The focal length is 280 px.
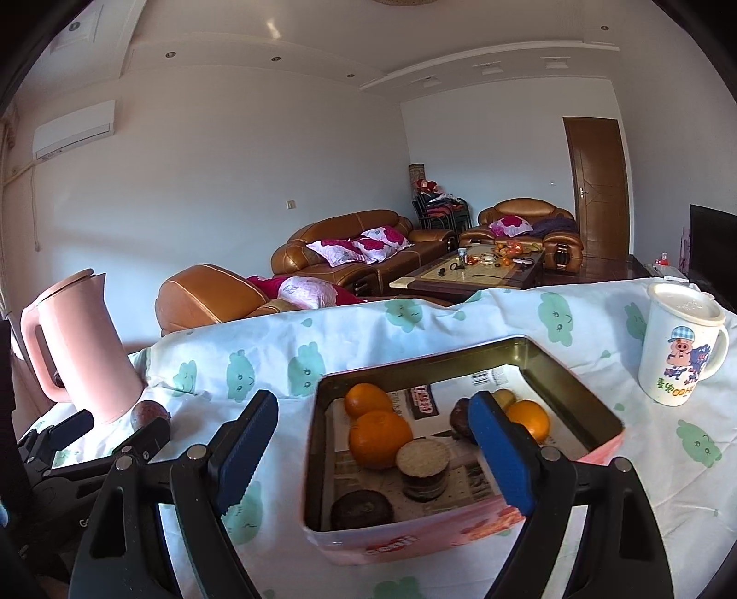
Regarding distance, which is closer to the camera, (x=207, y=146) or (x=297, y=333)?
(x=297, y=333)

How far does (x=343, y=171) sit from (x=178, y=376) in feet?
11.327

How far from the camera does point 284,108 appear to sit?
237.8 centimetres

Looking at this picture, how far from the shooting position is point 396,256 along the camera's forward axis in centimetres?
275.1

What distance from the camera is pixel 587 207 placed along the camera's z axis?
9.694 feet

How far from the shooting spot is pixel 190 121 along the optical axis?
1.673 m

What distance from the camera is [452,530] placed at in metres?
0.109

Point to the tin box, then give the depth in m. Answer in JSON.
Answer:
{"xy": [572, 402], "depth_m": 0.176}

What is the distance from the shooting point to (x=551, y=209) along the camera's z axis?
9.849 feet

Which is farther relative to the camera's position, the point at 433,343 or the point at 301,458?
the point at 433,343

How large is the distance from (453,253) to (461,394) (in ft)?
7.111

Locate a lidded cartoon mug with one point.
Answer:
(682,346)

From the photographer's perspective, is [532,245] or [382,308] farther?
[532,245]

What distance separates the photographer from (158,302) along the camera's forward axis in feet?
4.682

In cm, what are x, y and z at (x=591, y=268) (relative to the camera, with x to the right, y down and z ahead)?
(281.8, -62.2, 277.8)

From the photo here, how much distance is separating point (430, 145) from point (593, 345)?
4729mm

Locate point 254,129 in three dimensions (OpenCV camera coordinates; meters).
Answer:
(-1.174, -1.875, 2.190)

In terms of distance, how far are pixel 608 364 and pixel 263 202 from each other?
2.839 metres

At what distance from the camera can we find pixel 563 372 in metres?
0.184
